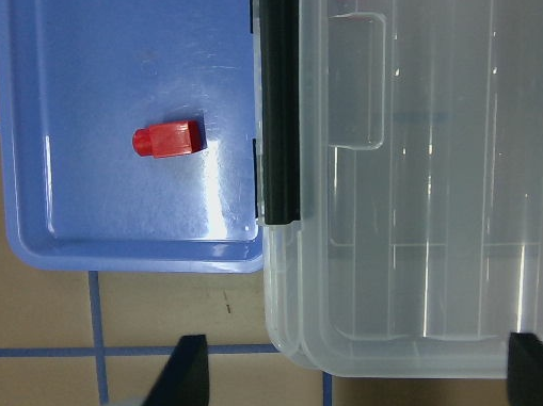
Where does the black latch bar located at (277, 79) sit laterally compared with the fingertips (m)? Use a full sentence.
The left/right displacement of the black latch bar located at (277, 79) relative to the tool tip is 0.041 meters left.
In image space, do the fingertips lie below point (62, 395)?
Nope.
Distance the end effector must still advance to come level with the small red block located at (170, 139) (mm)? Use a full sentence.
Looking down the gripper's axis, the fingertips are behind the small red block located at (170, 139) by 305 millimeters.
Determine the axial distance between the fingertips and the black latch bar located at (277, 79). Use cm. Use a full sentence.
The approach-axis offset between the TCP and the black latch bar located at (277, 79) is 15.9 centimeters.
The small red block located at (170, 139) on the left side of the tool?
Yep.
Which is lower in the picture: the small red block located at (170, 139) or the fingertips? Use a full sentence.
The fingertips are lower in the picture.
